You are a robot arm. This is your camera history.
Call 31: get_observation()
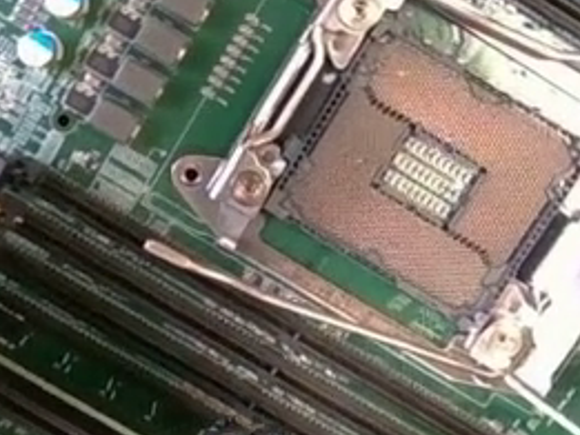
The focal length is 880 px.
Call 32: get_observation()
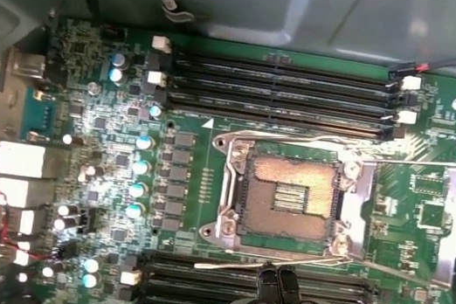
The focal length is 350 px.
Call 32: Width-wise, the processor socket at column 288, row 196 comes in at 6 centimeters.
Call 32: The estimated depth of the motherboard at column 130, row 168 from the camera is 21 centimeters.
